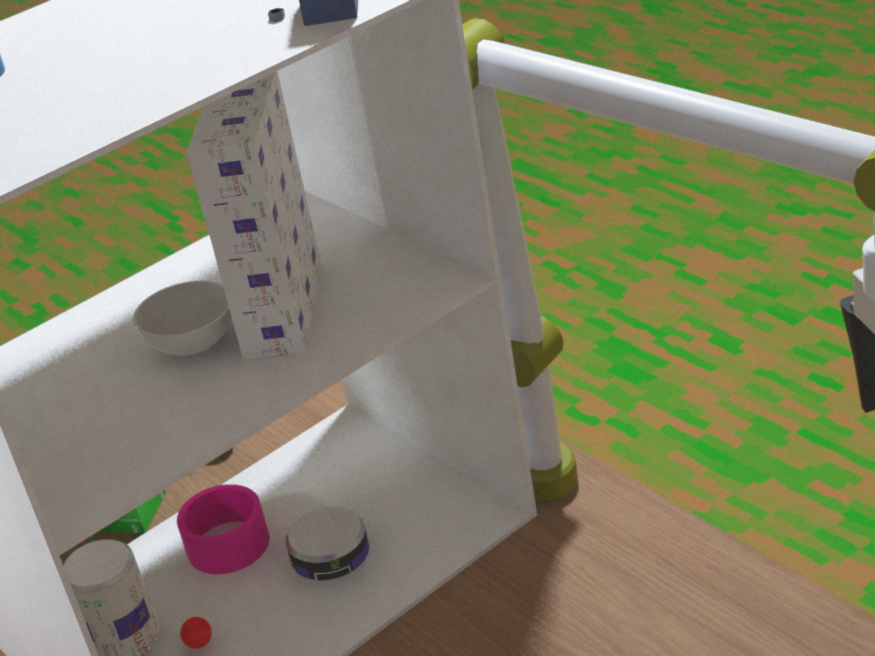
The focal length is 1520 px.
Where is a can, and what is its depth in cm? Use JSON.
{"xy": [327, 543], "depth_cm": 157.6}
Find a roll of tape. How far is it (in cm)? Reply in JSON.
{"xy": [227, 545], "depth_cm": 159.4}
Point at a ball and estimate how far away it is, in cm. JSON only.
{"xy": [196, 632], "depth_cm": 150.8}
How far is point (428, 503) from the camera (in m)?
1.659
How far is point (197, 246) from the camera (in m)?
1.594
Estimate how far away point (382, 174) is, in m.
1.521
